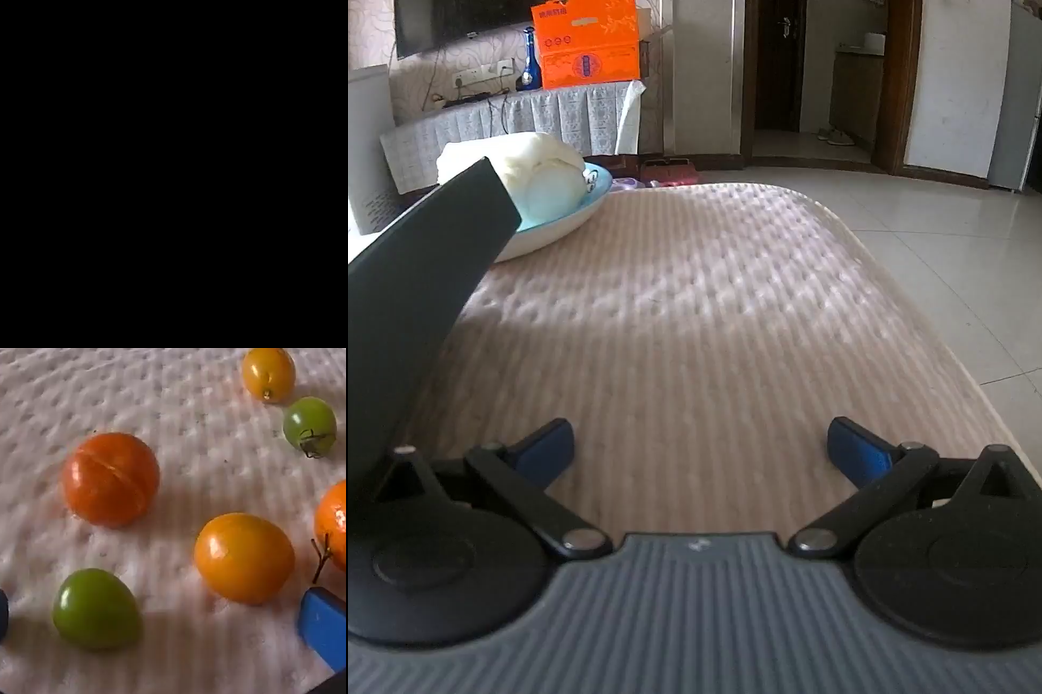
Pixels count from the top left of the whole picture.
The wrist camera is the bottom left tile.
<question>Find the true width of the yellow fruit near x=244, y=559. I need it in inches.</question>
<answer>1.4 inches</answer>
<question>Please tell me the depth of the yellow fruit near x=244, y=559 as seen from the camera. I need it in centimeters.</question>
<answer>14.6 centimeters</answer>
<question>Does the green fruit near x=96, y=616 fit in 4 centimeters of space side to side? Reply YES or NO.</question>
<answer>YES</answer>
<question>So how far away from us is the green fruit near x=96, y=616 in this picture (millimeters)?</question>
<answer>135 millimeters</answer>
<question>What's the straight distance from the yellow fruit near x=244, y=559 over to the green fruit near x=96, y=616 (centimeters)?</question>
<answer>5.1 centimeters</answer>
